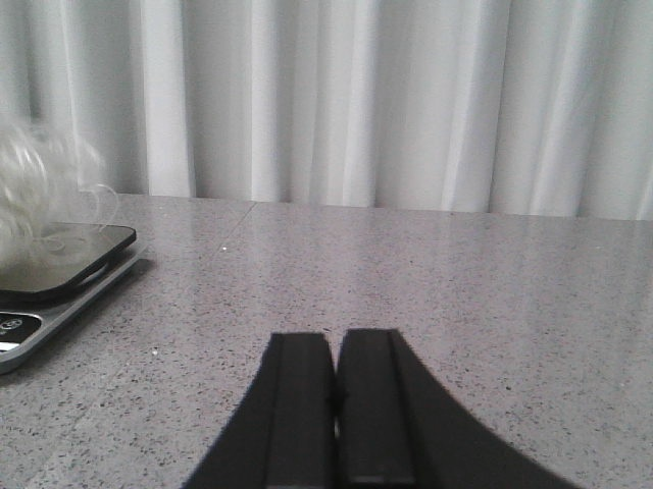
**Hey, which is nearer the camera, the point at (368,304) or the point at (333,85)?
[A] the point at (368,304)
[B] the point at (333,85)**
A

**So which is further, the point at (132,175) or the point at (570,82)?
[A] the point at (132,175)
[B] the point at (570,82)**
A

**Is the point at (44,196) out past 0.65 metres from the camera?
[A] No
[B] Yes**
A

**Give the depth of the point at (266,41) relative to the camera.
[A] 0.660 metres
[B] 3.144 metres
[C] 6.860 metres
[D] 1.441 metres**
A

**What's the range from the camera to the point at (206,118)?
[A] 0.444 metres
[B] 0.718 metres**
B

